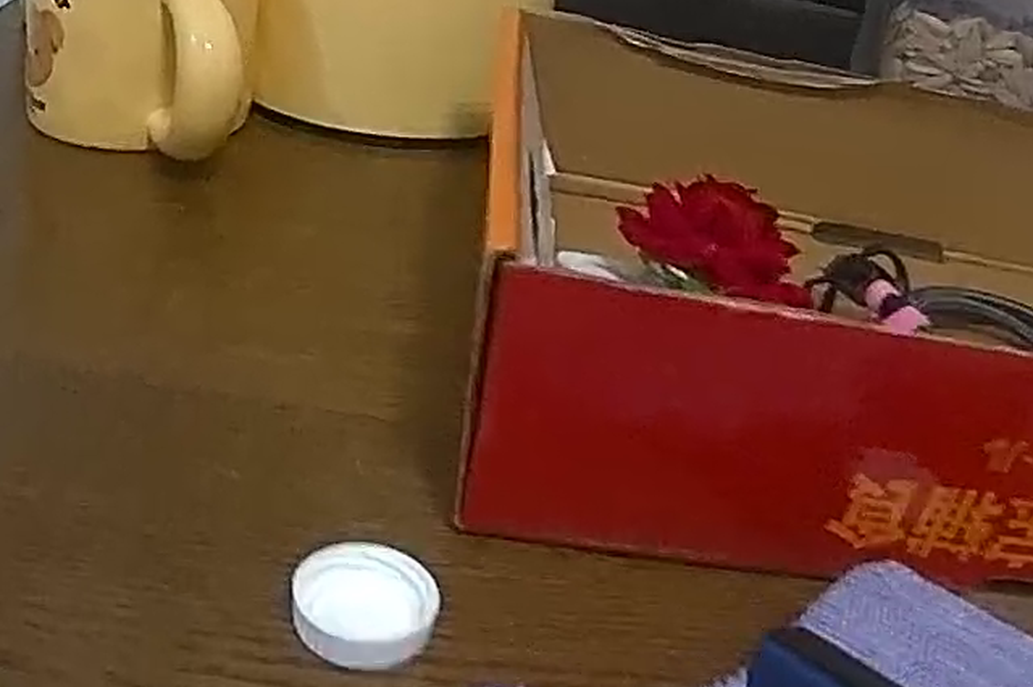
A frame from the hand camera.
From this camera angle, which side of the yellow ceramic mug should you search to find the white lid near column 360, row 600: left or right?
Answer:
Right
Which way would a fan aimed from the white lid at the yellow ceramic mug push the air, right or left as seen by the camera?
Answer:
Left
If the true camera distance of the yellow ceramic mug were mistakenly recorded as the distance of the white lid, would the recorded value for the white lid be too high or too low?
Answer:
Too high
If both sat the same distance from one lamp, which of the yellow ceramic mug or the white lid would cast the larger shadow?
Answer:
The yellow ceramic mug
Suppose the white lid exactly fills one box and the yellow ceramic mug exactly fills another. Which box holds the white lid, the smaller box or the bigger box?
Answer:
The smaller box
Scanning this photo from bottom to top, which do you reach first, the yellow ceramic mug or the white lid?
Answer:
The white lid
